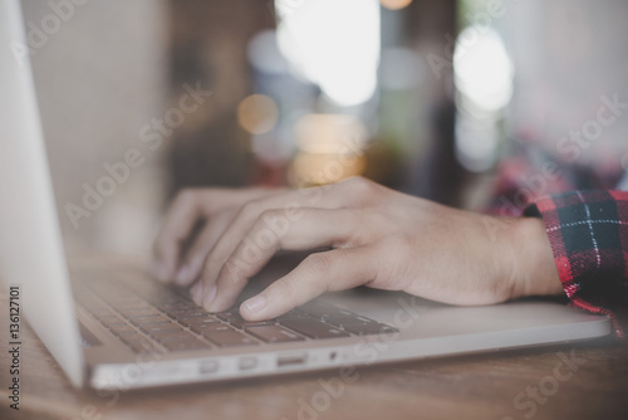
Operator: What's the depth of the laptop keyboard at (202, 328) in this frame? Use cm. A rough figure will do. Reply in plain English.
Robot: The laptop keyboard at (202, 328) sits about 39 centimetres away.
